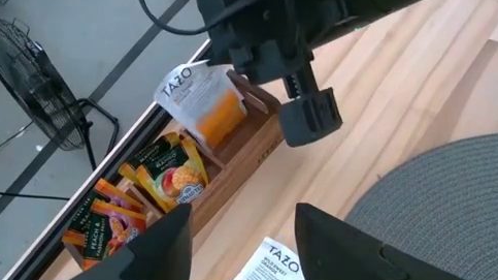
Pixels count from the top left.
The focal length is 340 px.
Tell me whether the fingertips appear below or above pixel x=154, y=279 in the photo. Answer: Above.
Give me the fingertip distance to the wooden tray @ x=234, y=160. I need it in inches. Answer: 8.4 in.
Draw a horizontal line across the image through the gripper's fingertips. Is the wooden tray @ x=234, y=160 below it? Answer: No.
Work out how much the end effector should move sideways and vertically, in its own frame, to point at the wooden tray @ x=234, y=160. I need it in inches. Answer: 0.3 in right / 2.1 in down.
